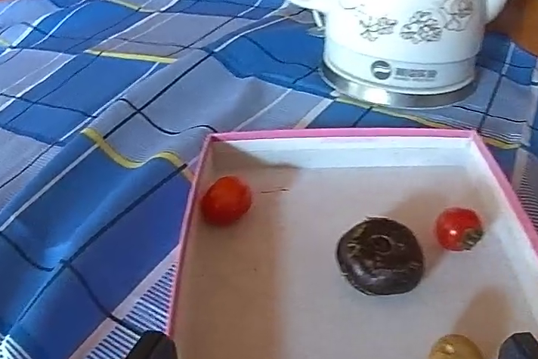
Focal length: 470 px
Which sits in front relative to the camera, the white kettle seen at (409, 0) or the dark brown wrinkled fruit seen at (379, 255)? The dark brown wrinkled fruit.
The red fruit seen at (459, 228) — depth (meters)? 0.255 meters.
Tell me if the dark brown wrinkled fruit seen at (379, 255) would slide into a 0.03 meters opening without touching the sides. No.
